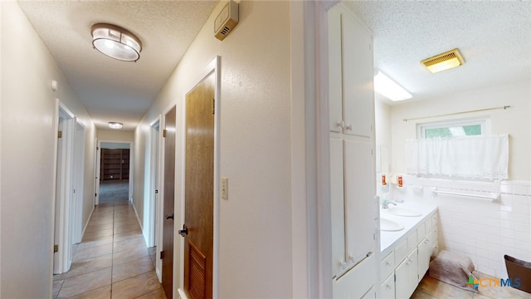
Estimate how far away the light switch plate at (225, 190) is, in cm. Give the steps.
Edge pixels: (224, 177), (224, 199)
True span ~ 12.2 cm
Span in the image = 199 - 177 = 22 px
Focal length ~ 200 px
Depth = focal length * true span / span in the image = 200 * 12.2 / 22 = 110.9 cm
